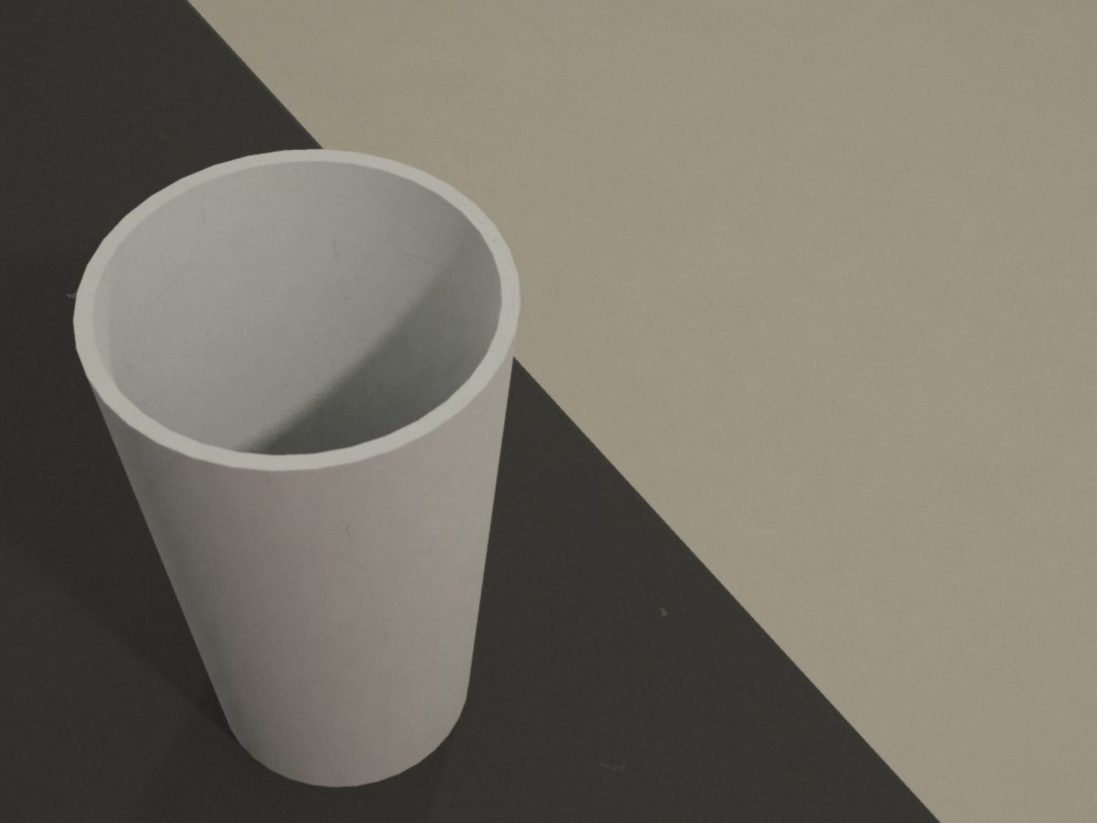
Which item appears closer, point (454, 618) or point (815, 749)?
point (454, 618)

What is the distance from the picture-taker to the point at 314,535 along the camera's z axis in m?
0.32

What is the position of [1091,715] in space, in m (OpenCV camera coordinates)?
(0.319, 0.179, 1.182)

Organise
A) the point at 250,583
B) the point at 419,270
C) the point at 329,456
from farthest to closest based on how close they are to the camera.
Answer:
the point at 419,270, the point at 250,583, the point at 329,456

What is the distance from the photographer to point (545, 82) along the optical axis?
1.55 metres

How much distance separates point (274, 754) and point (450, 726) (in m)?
0.04

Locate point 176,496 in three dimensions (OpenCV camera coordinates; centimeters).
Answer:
(-5.9, 1.4, 32.1)

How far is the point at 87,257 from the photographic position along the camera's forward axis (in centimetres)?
49.5

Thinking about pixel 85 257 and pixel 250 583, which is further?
pixel 85 257

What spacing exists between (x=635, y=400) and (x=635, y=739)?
0.94 m

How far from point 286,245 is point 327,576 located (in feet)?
0.22

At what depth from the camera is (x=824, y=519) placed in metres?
1.28

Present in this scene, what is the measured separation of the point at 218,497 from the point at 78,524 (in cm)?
13.6

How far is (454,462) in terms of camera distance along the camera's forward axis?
0.33 meters

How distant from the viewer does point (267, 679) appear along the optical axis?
0.36 metres

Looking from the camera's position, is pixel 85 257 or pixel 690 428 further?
pixel 690 428

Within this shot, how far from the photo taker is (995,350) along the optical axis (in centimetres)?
137.2

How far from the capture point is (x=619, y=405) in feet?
4.39

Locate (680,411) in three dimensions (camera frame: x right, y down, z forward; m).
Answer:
(0.088, 0.000, 1.334)

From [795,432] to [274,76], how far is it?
20.38 inches

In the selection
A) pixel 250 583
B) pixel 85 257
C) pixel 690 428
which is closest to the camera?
pixel 250 583

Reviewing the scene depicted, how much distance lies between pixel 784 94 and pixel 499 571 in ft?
3.81

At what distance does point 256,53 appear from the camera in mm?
1572
